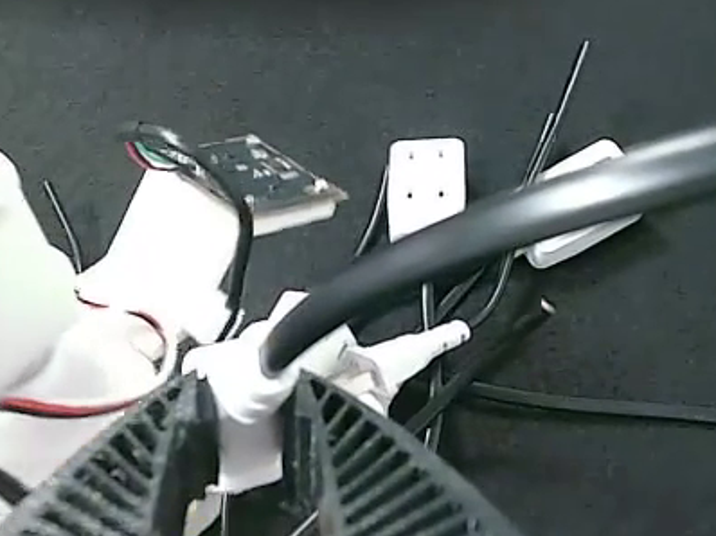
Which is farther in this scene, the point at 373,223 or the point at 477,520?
the point at 373,223

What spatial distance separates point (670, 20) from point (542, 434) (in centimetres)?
20.9

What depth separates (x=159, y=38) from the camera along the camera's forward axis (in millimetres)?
410

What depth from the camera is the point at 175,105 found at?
0.379 meters

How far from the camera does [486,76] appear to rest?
366 millimetres

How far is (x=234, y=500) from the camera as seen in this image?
0.865 feet

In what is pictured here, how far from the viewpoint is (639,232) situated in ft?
1.012

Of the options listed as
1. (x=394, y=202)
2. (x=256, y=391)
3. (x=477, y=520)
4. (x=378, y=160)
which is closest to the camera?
(x=477, y=520)

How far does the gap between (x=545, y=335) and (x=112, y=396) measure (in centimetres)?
15.4

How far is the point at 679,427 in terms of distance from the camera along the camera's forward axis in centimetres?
26.4

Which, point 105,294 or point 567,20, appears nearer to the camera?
point 105,294

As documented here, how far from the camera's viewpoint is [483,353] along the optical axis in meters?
0.285

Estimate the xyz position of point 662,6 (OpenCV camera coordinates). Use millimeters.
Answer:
(136, -117, 379)

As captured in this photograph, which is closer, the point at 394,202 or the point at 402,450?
the point at 402,450

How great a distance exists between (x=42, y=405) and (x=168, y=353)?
35mm

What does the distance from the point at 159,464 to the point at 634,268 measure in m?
0.232

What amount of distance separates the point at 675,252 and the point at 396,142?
0.109m

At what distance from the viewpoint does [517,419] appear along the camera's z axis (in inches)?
10.64

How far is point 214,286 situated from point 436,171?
0.128 metres

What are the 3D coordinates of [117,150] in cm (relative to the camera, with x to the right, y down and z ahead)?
(-10.9, -5.4, 36.7)

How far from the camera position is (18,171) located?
36.5 cm

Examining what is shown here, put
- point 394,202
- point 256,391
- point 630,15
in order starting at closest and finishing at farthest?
point 256,391 → point 394,202 → point 630,15

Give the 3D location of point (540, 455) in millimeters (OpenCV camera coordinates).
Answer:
(57, 59, 263)
